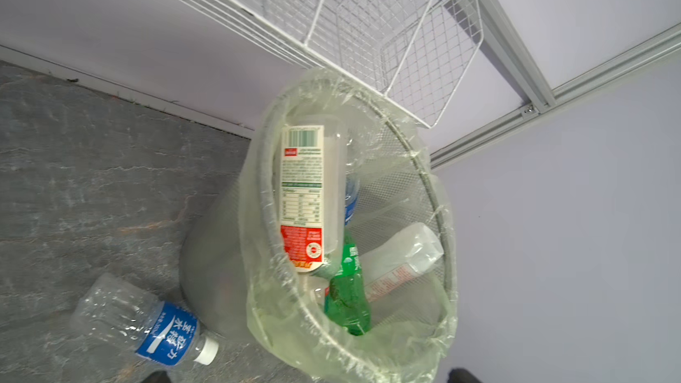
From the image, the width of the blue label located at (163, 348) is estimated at 0.05 m.
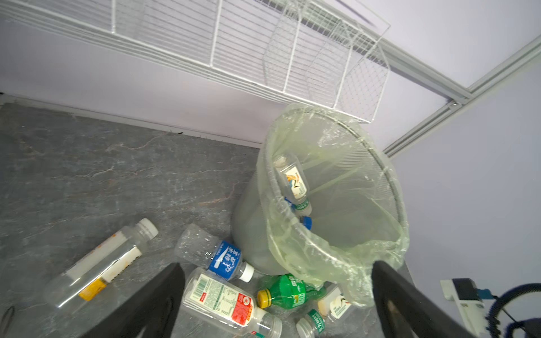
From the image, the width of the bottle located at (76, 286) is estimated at 0.06 m.
